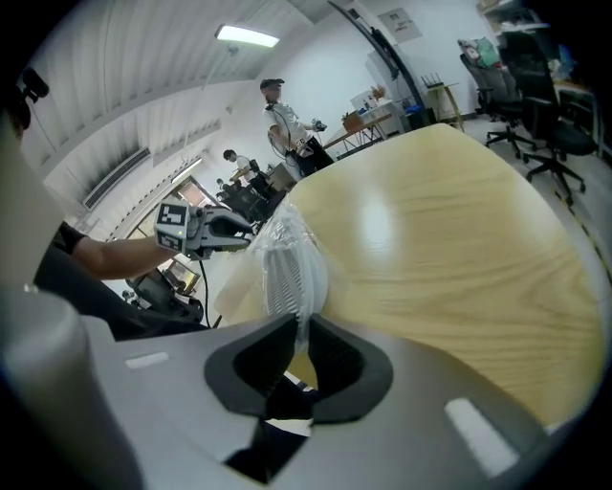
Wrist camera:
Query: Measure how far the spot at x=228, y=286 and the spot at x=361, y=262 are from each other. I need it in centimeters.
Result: 33.6 centimeters
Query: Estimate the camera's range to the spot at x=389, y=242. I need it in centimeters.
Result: 16.0 centimeters
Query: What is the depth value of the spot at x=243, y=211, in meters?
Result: 2.221 meters
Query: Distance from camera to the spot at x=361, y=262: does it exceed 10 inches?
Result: no
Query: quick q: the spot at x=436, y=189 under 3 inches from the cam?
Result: no
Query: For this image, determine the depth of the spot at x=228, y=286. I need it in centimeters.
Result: 34.5 centimeters
